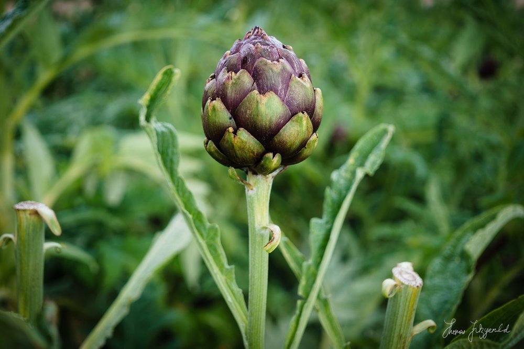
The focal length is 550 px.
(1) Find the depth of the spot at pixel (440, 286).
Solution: 44.9 cm
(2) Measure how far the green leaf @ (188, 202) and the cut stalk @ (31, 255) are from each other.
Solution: 11.8 cm
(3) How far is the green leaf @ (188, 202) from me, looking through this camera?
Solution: 39.7 cm
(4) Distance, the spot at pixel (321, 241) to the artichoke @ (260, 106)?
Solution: 13.0 cm
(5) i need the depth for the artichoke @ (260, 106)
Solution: 34.9 cm
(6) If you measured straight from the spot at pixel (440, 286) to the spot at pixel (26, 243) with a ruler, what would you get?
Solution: 32.3 cm
